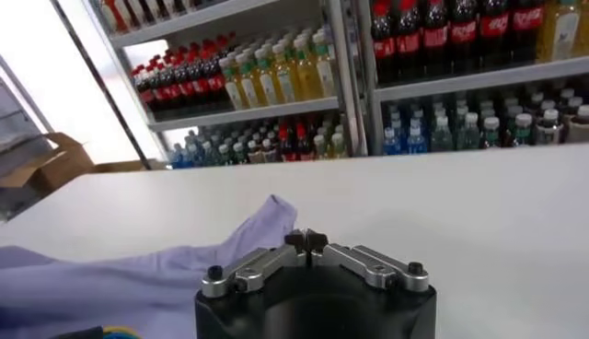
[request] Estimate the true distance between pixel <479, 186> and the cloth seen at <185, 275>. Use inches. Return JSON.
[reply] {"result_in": 15.0}
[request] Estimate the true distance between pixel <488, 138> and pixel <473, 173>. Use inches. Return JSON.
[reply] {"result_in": 24.6}
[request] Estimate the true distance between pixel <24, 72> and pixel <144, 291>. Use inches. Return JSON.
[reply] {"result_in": 113.4}
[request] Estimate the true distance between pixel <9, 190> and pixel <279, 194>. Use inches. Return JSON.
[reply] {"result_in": 107.3}
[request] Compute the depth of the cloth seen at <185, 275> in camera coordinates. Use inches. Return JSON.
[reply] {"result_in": 14.2}
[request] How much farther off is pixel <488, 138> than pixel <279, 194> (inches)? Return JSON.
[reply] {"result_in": 17.0}
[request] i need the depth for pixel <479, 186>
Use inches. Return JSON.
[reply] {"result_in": 15.3}
